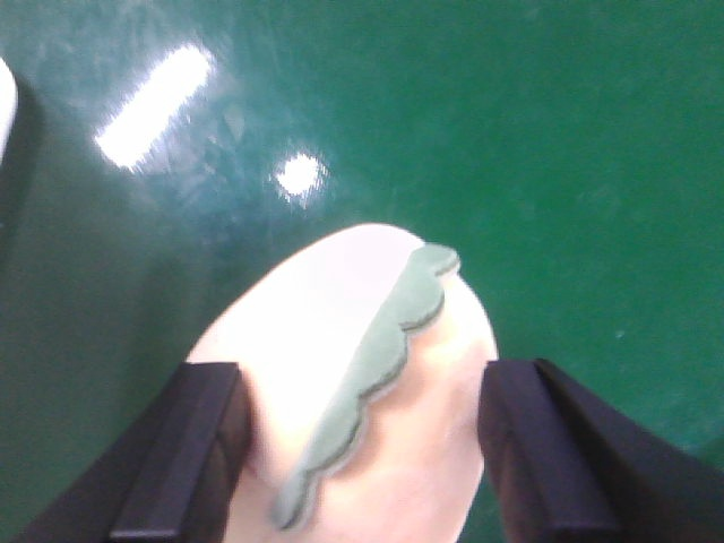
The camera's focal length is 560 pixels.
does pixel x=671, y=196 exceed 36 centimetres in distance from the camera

nope

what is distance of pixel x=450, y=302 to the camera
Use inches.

around 5.0 inches

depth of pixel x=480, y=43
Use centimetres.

around 21.0 centimetres

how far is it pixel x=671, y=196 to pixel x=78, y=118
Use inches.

around 8.4 inches

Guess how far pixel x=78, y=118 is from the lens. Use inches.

around 8.2 inches

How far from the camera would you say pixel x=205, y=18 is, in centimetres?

around 21.6 centimetres

